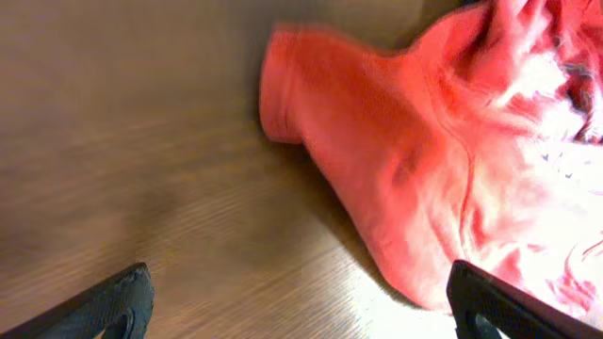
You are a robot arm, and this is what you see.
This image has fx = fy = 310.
Estimate the camera's range to the surface at (316, 182). (Unit: inches) Answer in JSON.

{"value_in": 7.5}

Of the surface at (176, 218) and the surface at (378, 234), which has the smaller depth? Answer in JSON.

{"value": "surface at (176, 218)"}

If I'm looking through this camera, how far away is the surface at (235, 136)? (Unit: inches) Answer in JSON.

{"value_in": 6.9}

Range to the surface at (24, 100)? (Unit: inches) Answer in JSON.

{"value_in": 5.3}

